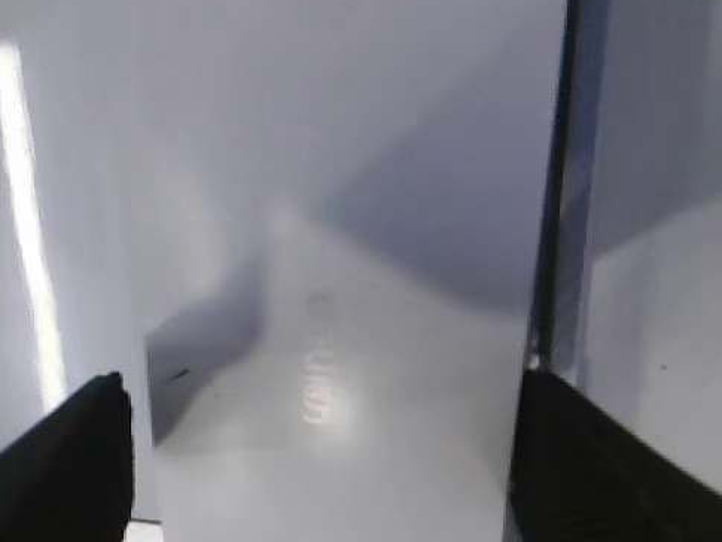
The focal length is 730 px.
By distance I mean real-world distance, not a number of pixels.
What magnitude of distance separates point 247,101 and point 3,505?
0.063m

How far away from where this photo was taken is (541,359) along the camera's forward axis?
0.145m

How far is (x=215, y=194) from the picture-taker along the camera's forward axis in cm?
11.3

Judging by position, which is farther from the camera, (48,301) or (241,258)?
(48,301)

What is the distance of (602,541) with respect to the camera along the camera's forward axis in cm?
8.9

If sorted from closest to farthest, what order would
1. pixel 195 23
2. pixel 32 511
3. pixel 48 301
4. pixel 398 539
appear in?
pixel 32 511 < pixel 195 23 < pixel 398 539 < pixel 48 301

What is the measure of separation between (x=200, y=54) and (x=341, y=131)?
2.4cm

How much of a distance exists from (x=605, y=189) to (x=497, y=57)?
0.052 metres

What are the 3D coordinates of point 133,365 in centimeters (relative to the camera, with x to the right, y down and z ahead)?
(-5.2, 2.1, 16.4)

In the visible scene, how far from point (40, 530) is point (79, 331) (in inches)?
3.32

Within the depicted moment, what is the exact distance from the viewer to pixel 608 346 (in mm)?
154

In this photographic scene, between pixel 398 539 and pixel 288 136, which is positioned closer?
pixel 288 136

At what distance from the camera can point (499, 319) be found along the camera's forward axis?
4.51 inches

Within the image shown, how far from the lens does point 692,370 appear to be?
15.3 cm

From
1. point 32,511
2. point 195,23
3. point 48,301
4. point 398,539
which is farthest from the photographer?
point 48,301

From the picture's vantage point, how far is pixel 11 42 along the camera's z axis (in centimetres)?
14.4

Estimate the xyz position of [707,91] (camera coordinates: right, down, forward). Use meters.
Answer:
(0.062, -0.032, 0.135)

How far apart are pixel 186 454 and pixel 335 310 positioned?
0.130ft

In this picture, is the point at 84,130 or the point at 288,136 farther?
the point at 84,130

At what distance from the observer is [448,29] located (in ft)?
0.336

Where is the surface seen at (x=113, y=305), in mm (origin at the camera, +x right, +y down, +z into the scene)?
(-55, 8, 160)

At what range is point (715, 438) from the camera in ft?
0.517

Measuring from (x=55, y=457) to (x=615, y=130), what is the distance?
11.1 centimetres
